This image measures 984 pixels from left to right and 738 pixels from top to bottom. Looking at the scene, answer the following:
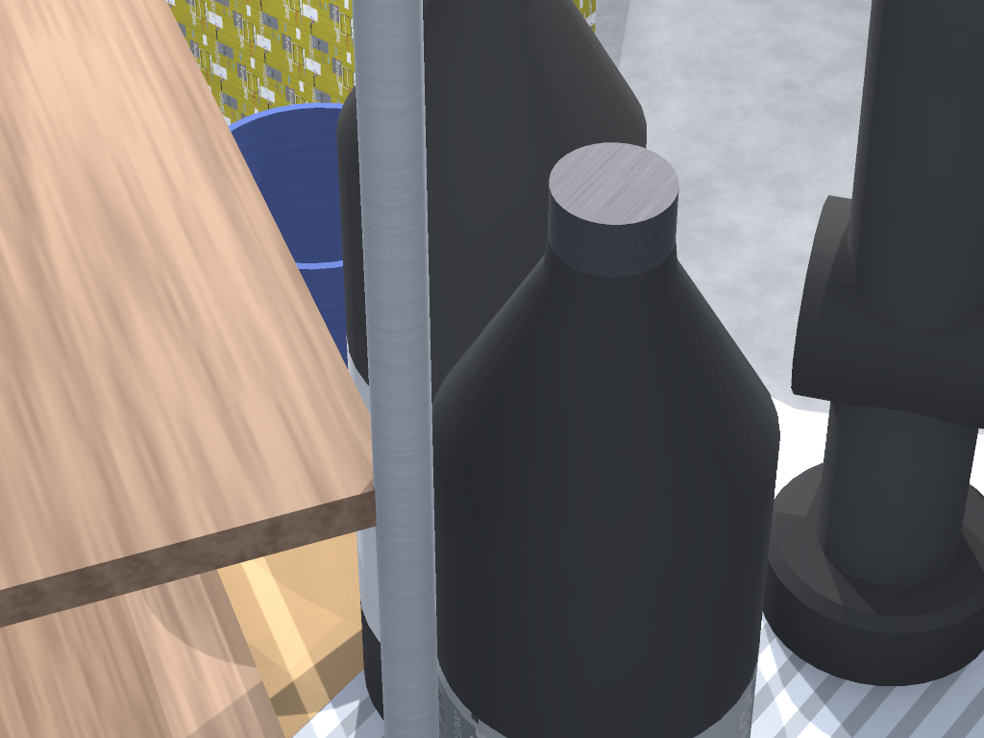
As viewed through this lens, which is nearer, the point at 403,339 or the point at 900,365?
the point at 403,339

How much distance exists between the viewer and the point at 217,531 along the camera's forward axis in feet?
1.993

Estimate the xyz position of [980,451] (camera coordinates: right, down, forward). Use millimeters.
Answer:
(413, 70, 2271)

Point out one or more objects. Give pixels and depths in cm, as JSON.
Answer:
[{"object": "bottle", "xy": [602, 485], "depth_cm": 63.6}]

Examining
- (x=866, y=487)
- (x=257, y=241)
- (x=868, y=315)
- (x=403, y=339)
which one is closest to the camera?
(x=403, y=339)

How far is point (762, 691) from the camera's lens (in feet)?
2.989

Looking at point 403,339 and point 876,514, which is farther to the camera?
point 876,514

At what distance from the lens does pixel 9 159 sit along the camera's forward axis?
706 millimetres

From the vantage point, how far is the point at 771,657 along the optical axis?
922 mm

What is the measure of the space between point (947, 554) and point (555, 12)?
10.79 inches

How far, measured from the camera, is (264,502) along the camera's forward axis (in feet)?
2.015

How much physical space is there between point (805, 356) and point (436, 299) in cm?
13.9

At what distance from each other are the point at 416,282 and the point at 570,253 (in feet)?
0.198

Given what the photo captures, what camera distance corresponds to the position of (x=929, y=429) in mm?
849

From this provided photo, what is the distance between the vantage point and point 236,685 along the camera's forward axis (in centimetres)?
89.8

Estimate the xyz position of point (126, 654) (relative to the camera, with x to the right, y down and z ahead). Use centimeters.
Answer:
(-12.4, 9.7, 90.8)

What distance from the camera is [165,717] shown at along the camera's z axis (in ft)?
2.912

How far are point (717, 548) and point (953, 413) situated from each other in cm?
20.4
